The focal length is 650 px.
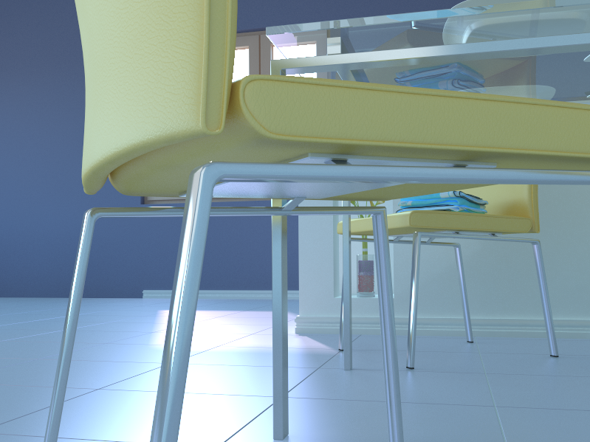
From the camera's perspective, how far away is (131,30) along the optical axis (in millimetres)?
467

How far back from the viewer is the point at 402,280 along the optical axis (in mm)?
2308

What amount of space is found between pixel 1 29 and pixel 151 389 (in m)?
4.92

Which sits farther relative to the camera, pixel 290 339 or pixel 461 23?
pixel 290 339

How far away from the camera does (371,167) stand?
43 cm

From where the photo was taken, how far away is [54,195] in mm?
5150

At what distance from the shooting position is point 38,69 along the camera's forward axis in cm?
525

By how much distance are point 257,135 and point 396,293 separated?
197 centimetres

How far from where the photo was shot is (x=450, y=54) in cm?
91

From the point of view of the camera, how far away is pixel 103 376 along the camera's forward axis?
148cm

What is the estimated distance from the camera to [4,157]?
5.28 metres

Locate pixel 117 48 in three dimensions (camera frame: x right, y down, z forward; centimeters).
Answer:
(-13, -13, 50)

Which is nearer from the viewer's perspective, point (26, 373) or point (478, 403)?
point (478, 403)

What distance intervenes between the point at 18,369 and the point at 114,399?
498 millimetres

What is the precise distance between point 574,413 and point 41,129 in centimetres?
492

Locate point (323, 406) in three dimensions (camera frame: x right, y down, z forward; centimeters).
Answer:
(5, 33, 115)

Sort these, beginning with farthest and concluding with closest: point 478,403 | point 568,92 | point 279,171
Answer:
1. point 568,92
2. point 478,403
3. point 279,171

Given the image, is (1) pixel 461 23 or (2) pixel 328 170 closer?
(2) pixel 328 170

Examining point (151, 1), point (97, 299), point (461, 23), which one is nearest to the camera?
point (151, 1)

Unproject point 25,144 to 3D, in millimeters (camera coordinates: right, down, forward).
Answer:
(-2155, -607, 5241)

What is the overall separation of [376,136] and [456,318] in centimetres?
192

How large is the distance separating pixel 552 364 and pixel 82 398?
1113mm

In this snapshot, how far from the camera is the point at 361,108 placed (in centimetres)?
43
